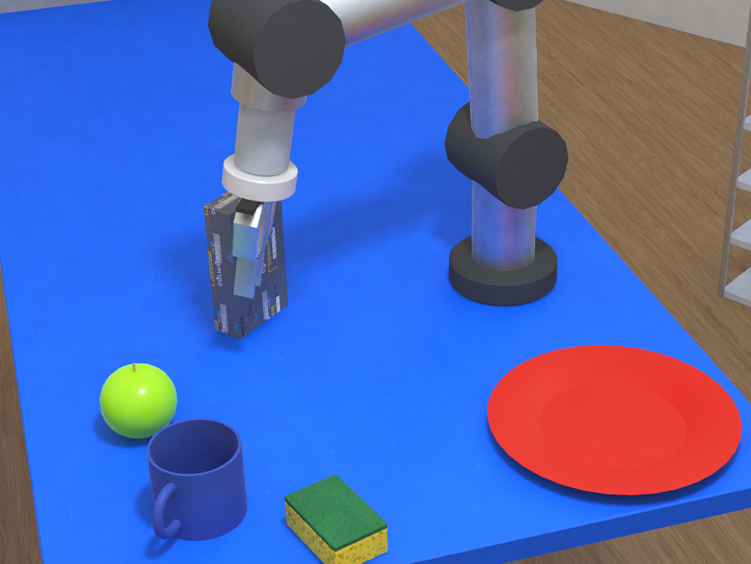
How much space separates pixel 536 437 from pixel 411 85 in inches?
37.64

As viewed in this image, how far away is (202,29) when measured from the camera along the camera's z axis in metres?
2.567

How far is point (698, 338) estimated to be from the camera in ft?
10.066

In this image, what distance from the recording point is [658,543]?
2.517 meters

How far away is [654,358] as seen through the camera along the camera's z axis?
161.4 centimetres

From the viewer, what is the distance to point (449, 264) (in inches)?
70.14

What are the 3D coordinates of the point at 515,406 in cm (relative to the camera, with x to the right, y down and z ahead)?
(15.1, 13.4, 154.9)

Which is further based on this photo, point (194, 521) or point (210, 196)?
point (210, 196)

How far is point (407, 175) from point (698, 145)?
201.2 centimetres

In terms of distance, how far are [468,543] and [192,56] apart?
51.82 inches

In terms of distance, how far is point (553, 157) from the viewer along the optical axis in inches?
65.92

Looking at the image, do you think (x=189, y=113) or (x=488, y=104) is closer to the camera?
(x=488, y=104)

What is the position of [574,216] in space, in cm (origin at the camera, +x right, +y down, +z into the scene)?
(26.8, -8.8, 193.5)

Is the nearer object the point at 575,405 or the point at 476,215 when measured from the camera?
the point at 575,405

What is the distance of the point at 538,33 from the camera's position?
15.106 feet

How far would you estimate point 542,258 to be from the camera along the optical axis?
1.771 metres

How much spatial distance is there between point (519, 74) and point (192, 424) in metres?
0.540
